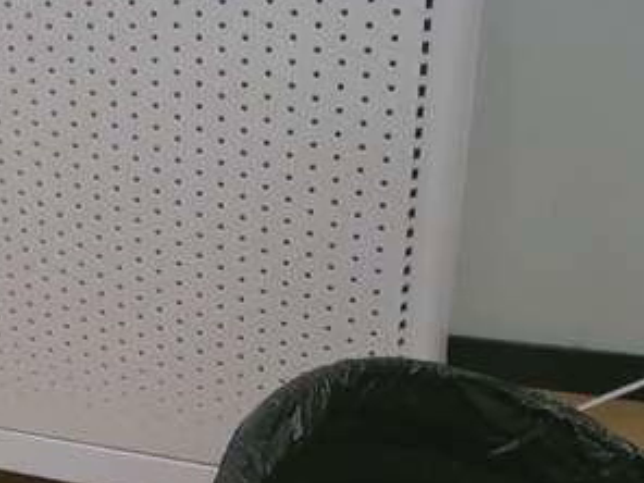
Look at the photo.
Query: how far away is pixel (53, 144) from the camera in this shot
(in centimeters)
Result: 65.5
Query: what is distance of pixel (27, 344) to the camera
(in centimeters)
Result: 70.5
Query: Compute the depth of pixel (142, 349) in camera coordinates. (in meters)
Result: 0.684
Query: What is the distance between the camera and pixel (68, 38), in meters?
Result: 0.633
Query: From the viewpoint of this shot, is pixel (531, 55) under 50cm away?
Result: No.
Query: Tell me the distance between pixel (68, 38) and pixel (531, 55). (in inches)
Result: 23.5
